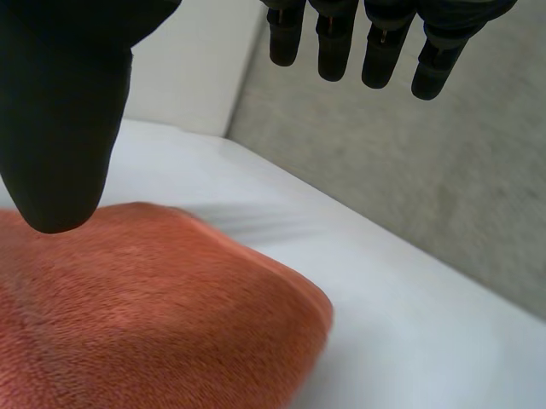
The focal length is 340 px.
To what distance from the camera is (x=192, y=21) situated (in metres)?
0.736

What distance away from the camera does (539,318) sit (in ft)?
1.688

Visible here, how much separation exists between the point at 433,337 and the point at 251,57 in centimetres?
79.0

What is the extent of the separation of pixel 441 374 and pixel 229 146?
68.7 centimetres

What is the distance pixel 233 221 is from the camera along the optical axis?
435mm

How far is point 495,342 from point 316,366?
0.271 meters

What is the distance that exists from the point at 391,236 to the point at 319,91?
36.7 cm

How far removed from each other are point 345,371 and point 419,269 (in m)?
0.326

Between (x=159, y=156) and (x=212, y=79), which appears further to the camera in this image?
(x=212, y=79)

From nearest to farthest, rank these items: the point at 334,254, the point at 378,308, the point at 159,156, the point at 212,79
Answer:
1. the point at 378,308
2. the point at 334,254
3. the point at 159,156
4. the point at 212,79

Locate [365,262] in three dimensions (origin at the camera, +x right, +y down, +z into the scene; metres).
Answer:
(0.135, 0.085, 0.474)

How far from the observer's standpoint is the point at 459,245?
1.925 feet

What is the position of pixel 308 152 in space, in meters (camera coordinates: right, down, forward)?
(0.091, -0.117, 0.797)

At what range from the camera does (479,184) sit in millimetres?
564

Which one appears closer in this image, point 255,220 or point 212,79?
point 255,220

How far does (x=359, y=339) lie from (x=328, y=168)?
19.84 inches

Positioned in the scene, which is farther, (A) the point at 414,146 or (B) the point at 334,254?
(A) the point at 414,146

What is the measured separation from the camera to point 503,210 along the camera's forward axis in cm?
54.2

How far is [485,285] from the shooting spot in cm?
56.1

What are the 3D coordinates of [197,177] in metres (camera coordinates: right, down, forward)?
(-0.118, -0.039, 0.546)

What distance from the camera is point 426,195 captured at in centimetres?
62.3

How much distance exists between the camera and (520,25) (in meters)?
0.524

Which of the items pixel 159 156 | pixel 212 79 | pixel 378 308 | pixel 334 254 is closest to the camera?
pixel 378 308
